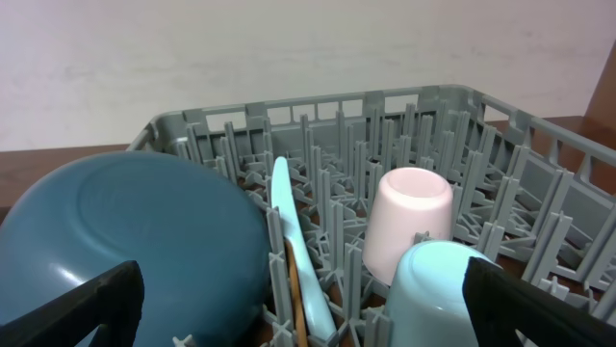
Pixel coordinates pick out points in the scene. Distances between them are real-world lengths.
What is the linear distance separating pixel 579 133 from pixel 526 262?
0.420 metres

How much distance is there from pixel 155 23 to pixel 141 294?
554 millimetres

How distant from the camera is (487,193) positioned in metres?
0.401

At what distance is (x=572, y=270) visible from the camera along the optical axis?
0.278 metres

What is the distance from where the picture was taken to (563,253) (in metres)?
0.306

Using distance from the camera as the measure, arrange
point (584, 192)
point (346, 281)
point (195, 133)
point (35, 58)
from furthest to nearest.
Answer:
point (35, 58) > point (195, 133) > point (584, 192) > point (346, 281)

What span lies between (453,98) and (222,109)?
36.7 centimetres

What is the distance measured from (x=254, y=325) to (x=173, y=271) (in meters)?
0.104

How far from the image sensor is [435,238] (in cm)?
23.9

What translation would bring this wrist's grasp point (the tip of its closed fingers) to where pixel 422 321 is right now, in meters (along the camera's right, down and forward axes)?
(0.061, 0.043, 0.066)

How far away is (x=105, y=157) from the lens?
25.8 centimetres

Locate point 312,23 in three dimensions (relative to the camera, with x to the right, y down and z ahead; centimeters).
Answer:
(1.2, -25.0, 52.6)

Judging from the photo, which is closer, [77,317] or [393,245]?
[77,317]

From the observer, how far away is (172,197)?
24.0cm

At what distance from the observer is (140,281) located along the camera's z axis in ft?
0.284

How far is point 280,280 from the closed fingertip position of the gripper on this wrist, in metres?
0.130

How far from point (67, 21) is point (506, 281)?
68.1 cm

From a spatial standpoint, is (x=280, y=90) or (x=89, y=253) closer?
(x=89, y=253)

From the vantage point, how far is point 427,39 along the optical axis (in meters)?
0.545

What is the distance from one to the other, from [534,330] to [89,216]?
0.729ft

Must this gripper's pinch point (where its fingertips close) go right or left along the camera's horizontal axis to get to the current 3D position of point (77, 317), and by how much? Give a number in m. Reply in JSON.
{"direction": "left", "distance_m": 0.047}

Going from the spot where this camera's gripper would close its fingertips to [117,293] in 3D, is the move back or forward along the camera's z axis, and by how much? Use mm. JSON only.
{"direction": "back", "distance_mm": 18}

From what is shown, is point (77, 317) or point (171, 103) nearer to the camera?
point (77, 317)

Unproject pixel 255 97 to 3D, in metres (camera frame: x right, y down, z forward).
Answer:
(-0.093, -0.138, 0.585)

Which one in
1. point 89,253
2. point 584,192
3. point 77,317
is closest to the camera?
point 77,317

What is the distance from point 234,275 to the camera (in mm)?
211

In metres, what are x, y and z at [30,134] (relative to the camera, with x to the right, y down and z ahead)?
(-0.543, -0.074, 0.612)
